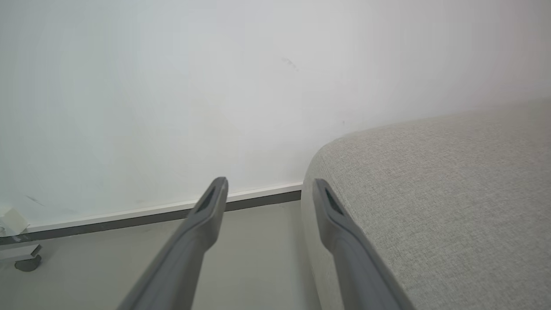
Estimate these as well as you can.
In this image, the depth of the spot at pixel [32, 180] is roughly 61.6cm.
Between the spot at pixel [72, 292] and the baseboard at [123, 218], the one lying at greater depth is the baseboard at [123, 218].
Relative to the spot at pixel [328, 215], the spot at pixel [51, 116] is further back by 45.3cm.
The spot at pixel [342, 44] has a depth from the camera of 51.9cm.
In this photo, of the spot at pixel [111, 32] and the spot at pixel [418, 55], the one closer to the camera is the spot at pixel [111, 32].
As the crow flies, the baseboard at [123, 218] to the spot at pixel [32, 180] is 28.7cm.
